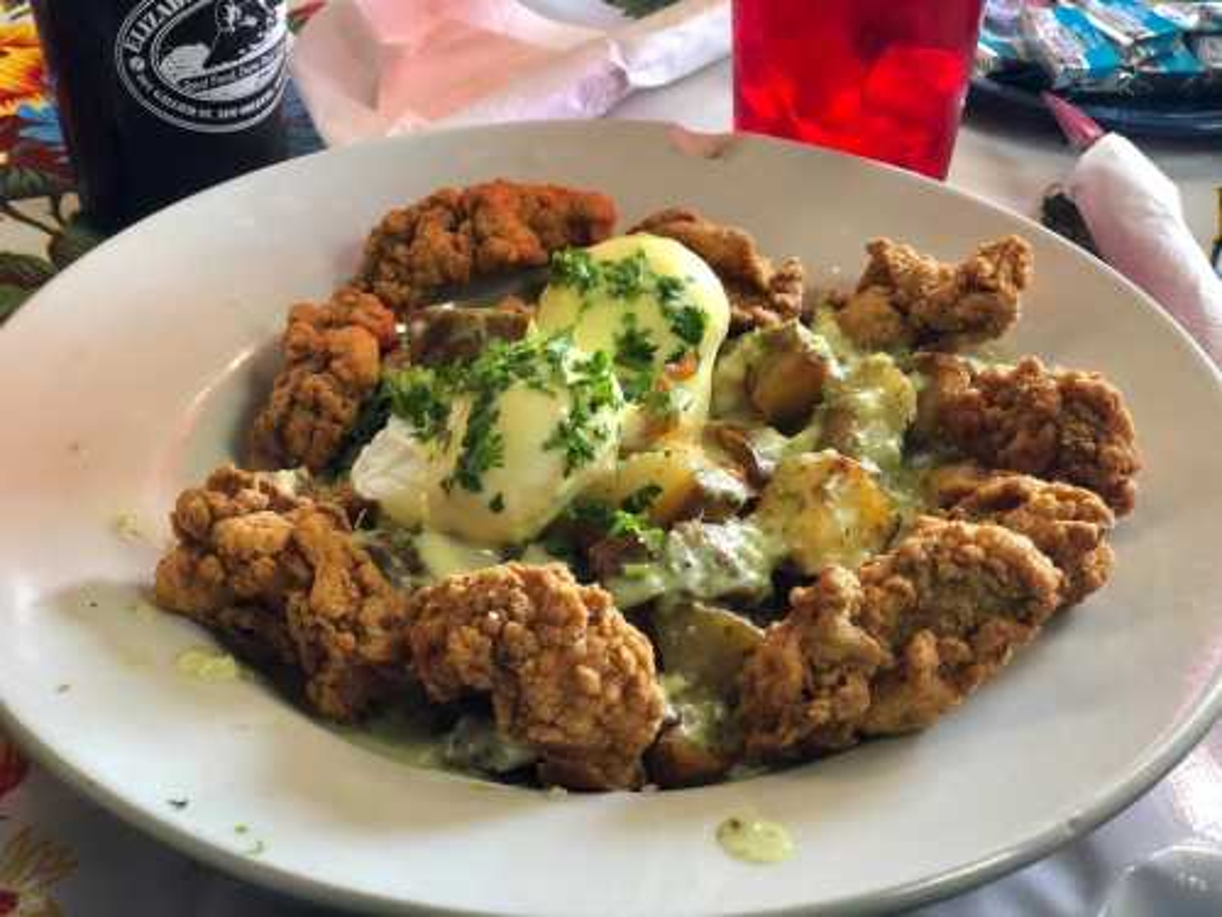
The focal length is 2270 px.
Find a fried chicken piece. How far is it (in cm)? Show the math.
Position in the image: (895, 639)
Edges: (744, 725), (1042, 556)
Size in pixels = sqrt((1042 - 744)^2 + (725 - 556)^2) = 343 px
Actual size: about 6.9 cm
Distance from the camera = focal length * actual size / size in pixels = 2270 * 6.9 / 343 = 45.7 cm
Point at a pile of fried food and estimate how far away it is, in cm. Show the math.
Position in the image: (692, 519)
Edges: (172, 519), (1132, 482)
Size in pixels = sqrt((1132 - 172)^2 + (519 - 482)^2) = 961 px
Actual size: about 21.1 cm
Distance from the camera = focal length * actual size / size in pixels = 2270 * 21.1 / 961 = 49.8 cm
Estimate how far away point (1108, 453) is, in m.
0.52
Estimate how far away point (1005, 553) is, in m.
0.46
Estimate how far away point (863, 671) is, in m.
0.46
